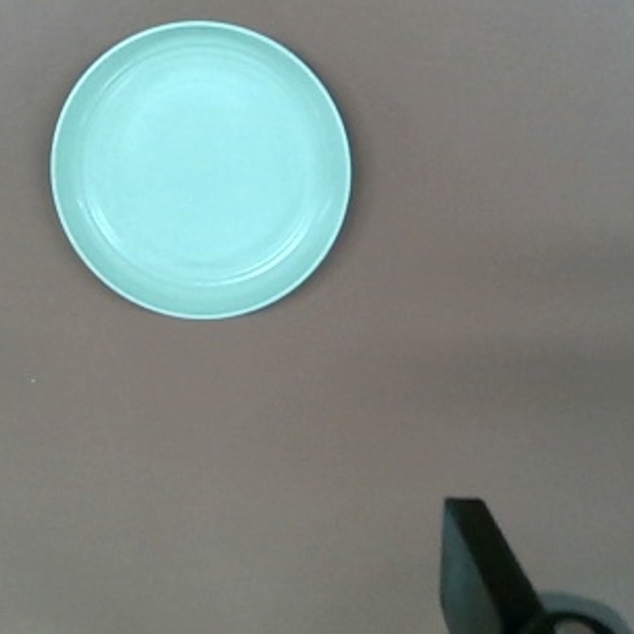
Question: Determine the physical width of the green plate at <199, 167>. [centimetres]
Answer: 20.1

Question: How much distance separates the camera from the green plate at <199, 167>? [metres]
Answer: 0.552

